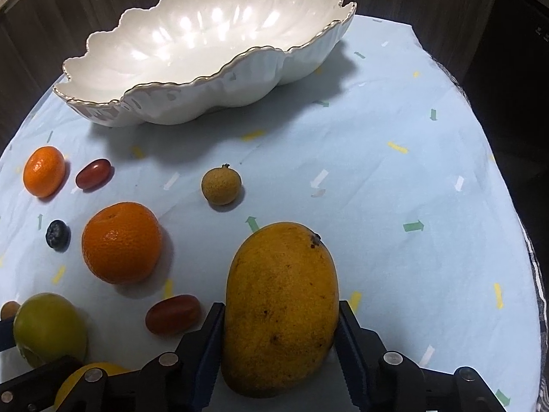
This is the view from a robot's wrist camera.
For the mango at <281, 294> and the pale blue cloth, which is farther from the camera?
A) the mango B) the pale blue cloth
B
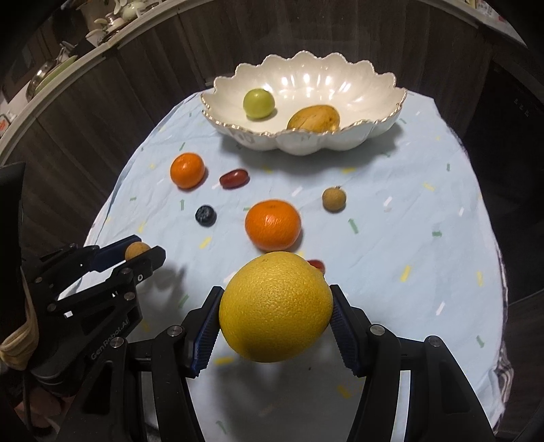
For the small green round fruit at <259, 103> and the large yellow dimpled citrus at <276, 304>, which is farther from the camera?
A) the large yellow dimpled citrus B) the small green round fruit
B
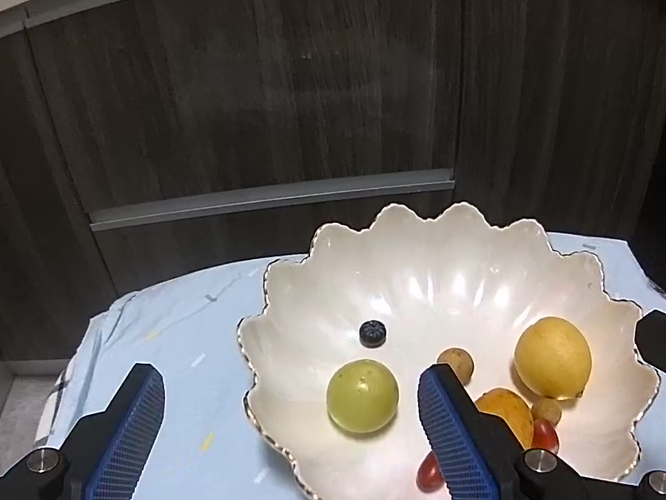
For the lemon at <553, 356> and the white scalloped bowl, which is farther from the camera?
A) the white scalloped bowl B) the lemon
A
